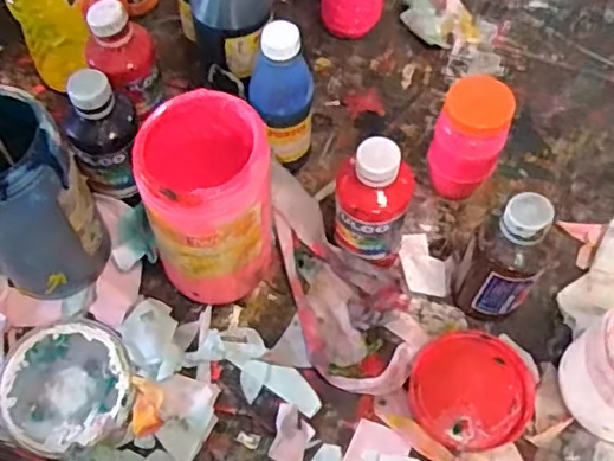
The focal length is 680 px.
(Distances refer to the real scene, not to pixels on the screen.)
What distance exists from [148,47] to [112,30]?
0.042m

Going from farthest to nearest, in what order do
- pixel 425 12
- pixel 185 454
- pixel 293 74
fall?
pixel 425 12 > pixel 293 74 > pixel 185 454

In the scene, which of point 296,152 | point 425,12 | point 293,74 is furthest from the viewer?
point 425,12

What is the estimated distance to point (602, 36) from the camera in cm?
74.8

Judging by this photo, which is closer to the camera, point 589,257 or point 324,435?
point 324,435

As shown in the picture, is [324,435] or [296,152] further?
[296,152]

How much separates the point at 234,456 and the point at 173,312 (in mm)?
138

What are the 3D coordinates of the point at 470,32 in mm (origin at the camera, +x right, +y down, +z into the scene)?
(168, -202, 744)

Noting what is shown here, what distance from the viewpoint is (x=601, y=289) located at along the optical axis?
57.8 cm

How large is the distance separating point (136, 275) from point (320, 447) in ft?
0.728

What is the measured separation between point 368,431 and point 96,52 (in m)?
0.393

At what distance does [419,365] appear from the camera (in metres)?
0.554

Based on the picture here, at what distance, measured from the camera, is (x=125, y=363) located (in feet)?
1.804

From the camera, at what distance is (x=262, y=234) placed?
1.717 ft

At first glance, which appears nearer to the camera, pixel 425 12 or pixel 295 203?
pixel 295 203

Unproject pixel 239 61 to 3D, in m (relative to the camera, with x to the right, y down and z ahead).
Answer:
(-0.061, -0.147, 0.621)

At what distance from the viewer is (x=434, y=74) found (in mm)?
723

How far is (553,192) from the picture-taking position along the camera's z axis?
651mm

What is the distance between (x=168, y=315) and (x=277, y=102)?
0.202m

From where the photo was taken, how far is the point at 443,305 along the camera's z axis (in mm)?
592

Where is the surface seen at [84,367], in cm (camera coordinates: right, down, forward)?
(-18.7, 11.6, 55.4)

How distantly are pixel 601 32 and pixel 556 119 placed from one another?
13.0 cm

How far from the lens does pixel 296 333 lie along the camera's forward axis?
22.45 inches
